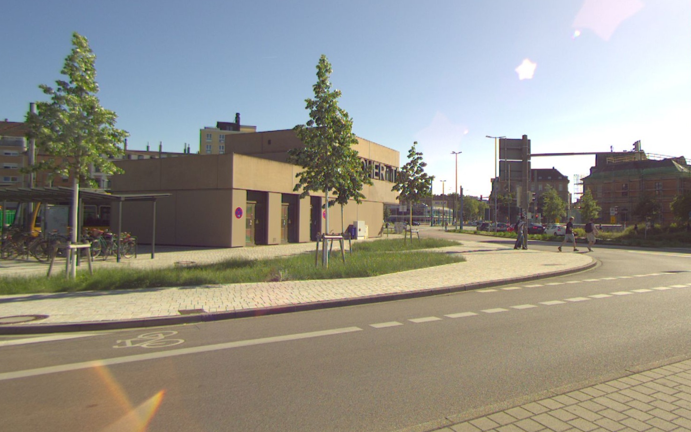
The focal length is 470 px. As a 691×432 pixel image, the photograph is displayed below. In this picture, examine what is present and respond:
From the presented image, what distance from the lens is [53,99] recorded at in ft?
38.0

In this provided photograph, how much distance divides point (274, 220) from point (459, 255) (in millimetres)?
12393

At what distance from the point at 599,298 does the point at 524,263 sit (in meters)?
5.89

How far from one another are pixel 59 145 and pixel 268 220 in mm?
14886

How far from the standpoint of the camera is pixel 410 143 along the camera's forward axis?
86.6 feet

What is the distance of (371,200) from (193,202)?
16.7 m

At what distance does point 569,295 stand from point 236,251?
13.1m

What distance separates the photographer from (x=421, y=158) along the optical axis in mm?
26499

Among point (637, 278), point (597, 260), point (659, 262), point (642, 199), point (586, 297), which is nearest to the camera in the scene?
point (586, 297)

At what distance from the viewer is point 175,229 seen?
83.4 feet

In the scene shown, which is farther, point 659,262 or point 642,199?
point 642,199

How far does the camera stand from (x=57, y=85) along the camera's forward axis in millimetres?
11952

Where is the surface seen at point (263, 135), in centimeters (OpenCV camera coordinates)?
(-589, -560, 3410)

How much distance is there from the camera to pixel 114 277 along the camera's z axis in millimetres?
11521

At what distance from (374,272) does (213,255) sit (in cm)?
941

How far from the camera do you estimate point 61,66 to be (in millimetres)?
11671

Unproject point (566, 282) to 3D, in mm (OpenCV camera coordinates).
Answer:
(4976, 1447, 10189)

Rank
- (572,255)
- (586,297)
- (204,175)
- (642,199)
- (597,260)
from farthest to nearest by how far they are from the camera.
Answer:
(642,199)
(204,175)
(572,255)
(597,260)
(586,297)

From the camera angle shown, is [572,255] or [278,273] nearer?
[278,273]

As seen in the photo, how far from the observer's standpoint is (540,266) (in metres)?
13.1

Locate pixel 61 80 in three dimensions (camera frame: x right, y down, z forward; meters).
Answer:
(-6.91, -3.18, 11.83)

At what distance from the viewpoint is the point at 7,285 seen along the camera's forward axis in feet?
35.1

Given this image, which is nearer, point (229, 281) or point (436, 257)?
point (229, 281)
